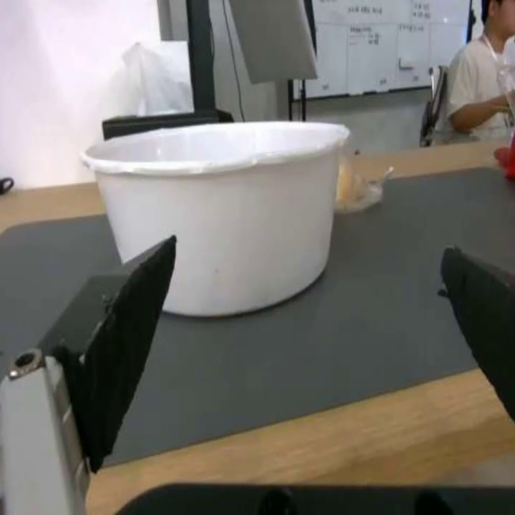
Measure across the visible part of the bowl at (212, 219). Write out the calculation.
True size ~ 17.8 cm
Endpoints: (110, 224), (332, 215)
Size in the image = sqrt((332 - 110)**2 + (224 - 215)**2) = 222 px
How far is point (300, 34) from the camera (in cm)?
166.5
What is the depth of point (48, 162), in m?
0.703
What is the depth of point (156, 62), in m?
0.642
